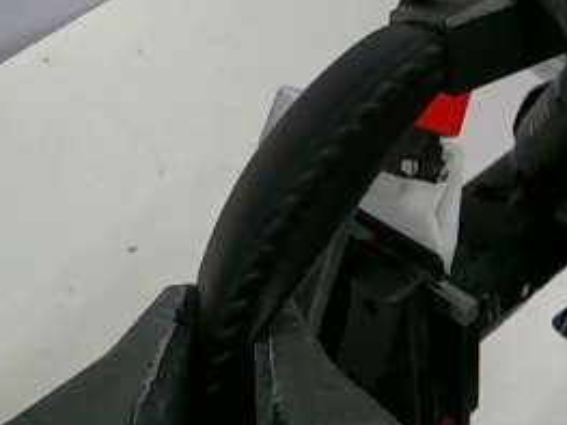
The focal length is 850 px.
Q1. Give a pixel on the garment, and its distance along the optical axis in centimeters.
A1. garment not visible

Q2. Give a pixel on the headphones, and its distance along the optical axis in centimeters.
A2. (309, 173), 11.4 cm

